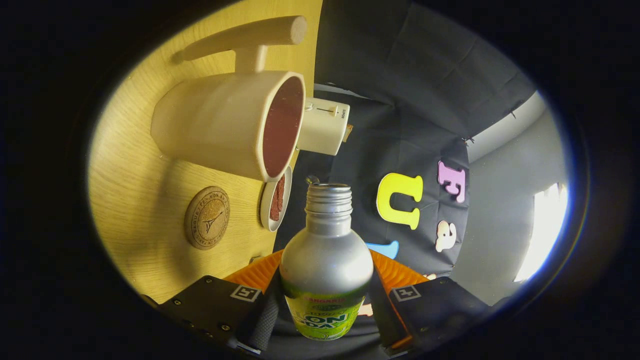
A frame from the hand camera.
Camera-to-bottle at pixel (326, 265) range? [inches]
About 3.3 inches.
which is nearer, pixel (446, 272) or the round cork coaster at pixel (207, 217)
the round cork coaster at pixel (207, 217)
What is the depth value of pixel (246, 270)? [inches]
3.7 inches, roughly.
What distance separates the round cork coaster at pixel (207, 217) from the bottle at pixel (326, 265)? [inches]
Close to 5.8 inches.
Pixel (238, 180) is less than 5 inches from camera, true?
No.
